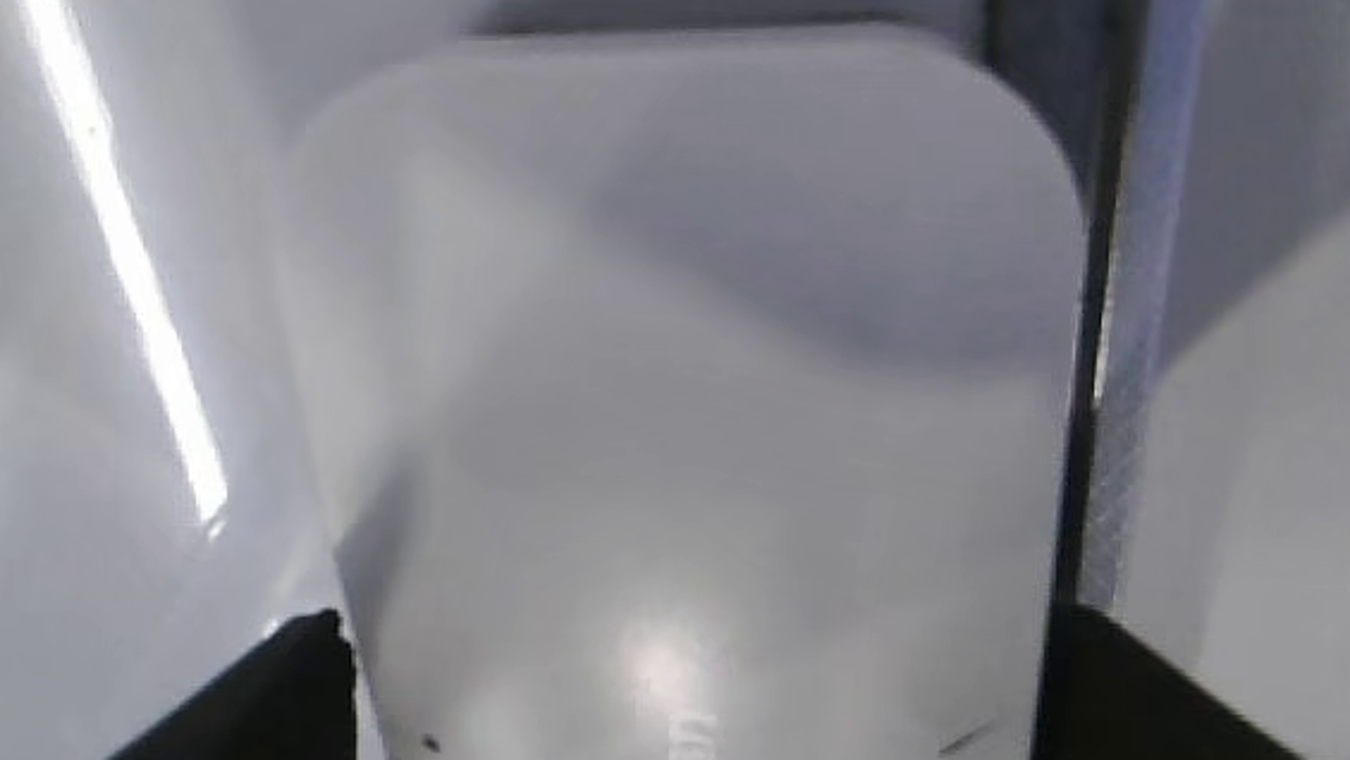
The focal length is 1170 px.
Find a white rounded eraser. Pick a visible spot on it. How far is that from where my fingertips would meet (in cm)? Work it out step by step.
Where the fingertips would meet: at (682, 687), depth ≈ 12.1 cm
White rounded eraser: at (689, 393), depth ≈ 9.9 cm
Forward = object depth − fingertip depth = 9.9 − 12.1 = -2.2 cm
Right of the fingertips ≈ 0.1 cm
Down from the fingertips ≈ -3.0 cm
Straight-line distance = √(forward² + right² + down²) = √((-2.2)² + 0.1² + (-3.0)²) = 3.7 cm
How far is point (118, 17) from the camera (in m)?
0.119
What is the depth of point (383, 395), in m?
0.103
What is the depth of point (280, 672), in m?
0.101
